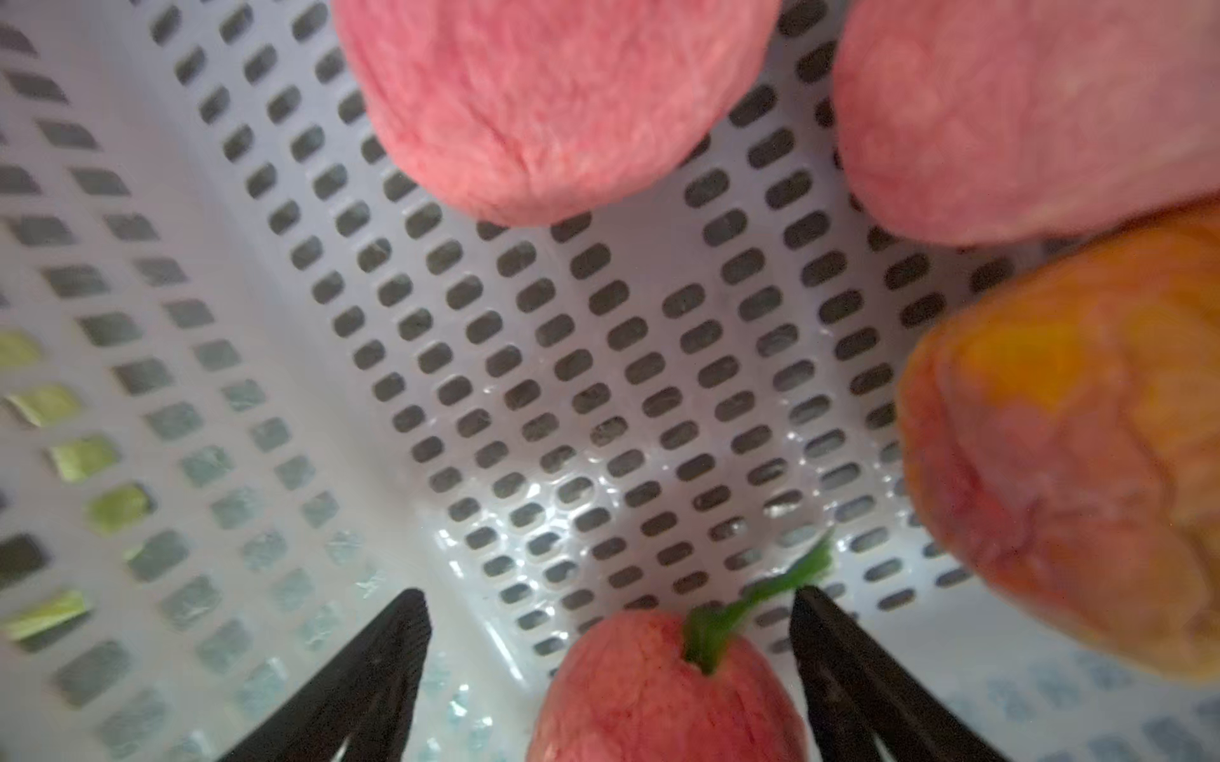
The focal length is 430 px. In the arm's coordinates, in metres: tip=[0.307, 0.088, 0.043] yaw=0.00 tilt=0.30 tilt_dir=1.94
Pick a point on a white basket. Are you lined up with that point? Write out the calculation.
White basket: at (675, 345)
Where the gripper would land: (616, 544)
Offset right in the picture: about 0.015 m
Offset up in the picture: about 0.054 m
Picture right, in the arm's axes = (cos(yaw), sin(yaw)) = (cos(0.00), sin(0.00)) = (1.000, 0.000)
Picture up, in the arm's axes = (-sin(yaw), cos(yaw)) = (0.000, 1.000)
Move = offset right * picture right + offset up * picture up = 0.015 * (1.000, 0.000) + 0.054 * (0.000, 1.000) = (0.015, 0.054) m
Target = tip + move = (0.307, 0.088) + (0.015, 0.054) = (0.322, 0.142) m
Length of the move = sqrt(0.015^2 + 0.054^2) = 0.056 m
Lined up (within 0.02 m)? 0.056 >= 0.02, so no
